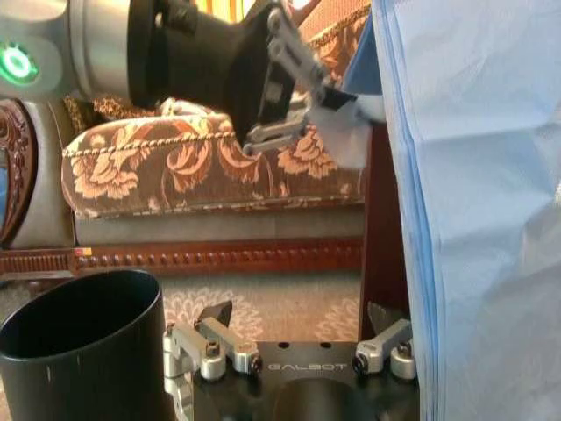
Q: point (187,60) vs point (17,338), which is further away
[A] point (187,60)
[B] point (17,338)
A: [B]
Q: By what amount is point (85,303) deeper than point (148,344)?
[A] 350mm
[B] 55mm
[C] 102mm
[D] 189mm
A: [C]
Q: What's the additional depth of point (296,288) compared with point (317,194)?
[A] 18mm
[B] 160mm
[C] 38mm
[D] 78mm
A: [B]
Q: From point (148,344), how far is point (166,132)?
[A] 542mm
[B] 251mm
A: [A]
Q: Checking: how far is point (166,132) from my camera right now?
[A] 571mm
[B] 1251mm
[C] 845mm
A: [C]
